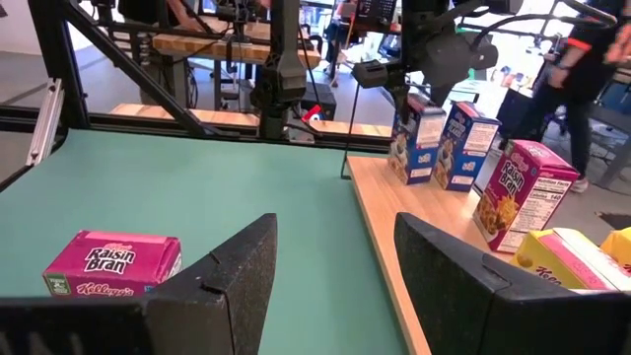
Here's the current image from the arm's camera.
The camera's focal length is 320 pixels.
1. Would tapping the blue cereal box at x=417, y=133 from the left move it closer to the middle of the image?
(A) no (B) yes
A
2. Moving the pink cereal box at x=110, y=264 away from the photo's centre by pulling: which side is the puller on, left or right?
(A) left (B) right
A
3. To move the blue cereal box at x=417, y=133 away from the middle of the image, do I slide it left or right?
(A) right (B) left
A
